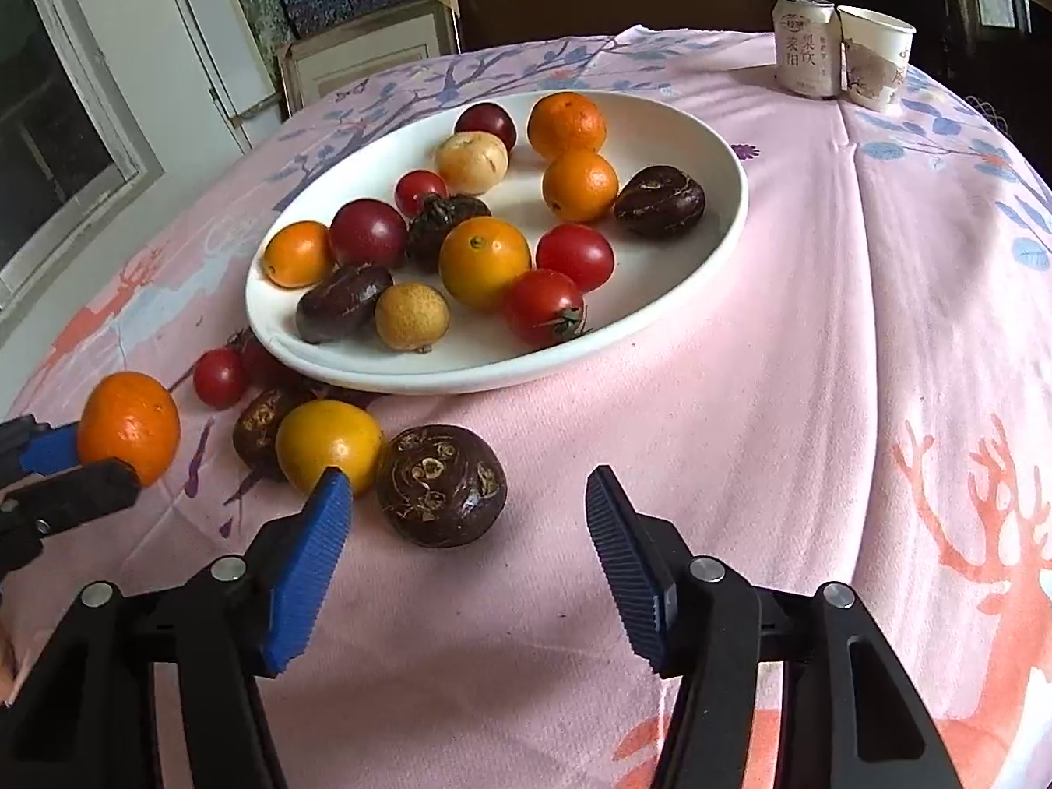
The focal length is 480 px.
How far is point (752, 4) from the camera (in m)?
0.729
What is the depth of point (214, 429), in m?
0.215
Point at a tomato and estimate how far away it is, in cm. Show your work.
Position in the image: (573, 250)
Edges: (543, 236), (612, 273)
Apparent size = √((612 - 543)² + (273 - 236)²) = 78 px
True size ≈ 3.1 cm
Distance from the camera = focal length · true size / apparent size = 480 · 3.1 / 78 = 19.1 cm
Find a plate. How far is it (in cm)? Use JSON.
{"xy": [456, 355], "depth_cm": 19.0}
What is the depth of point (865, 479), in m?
0.110
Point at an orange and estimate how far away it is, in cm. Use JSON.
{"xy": [131, 422], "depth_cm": 13.1}
